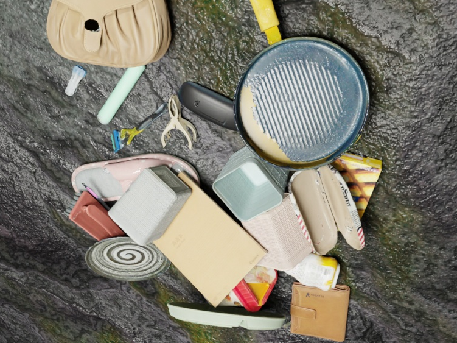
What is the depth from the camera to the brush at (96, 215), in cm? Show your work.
Opposite edges: (78, 198), (124, 235)
True size parallel to the image plane ≈ 11.9 cm
Size in pixels = √((124 - 78)² + (235 - 198)²) = 59 px
Focal length ≈ 560 px
Depth = focal length × true size / size in pixels = 560 × 11.9 / 59 = 112.9 cm
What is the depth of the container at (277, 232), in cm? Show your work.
Opposite edges: (264, 212), (290, 269)
True size parallel to the image plane ≈ 11.1 cm
Size in pixels = √((290 - 264)² + (269 - 212)²) = 63 px
Depth = focal length × true size / size in pixels = 560 × 11.1 / 63 = 98.7 cm
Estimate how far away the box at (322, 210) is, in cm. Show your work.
Opposite edges: (323, 166), (358, 249)
True size parallel to the image plane ≈ 14.7 cm
Size in pixels = √((358 - 323)² + (249 - 166)²) = 90 px
Depth = focal length × true size / size in pixels = 560 × 14.7 / 90 = 91.5 cm
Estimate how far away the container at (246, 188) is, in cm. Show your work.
Opposite edges: (274, 165), (239, 220)
True size parallel to the image plane ≈ 10.9 cm
Size in pixels = √((274 - 239)² + (220 - 165)²) = 65 px
Depth = focal length × true size / size in pixels = 560 × 10.9 / 65 = 93.9 cm
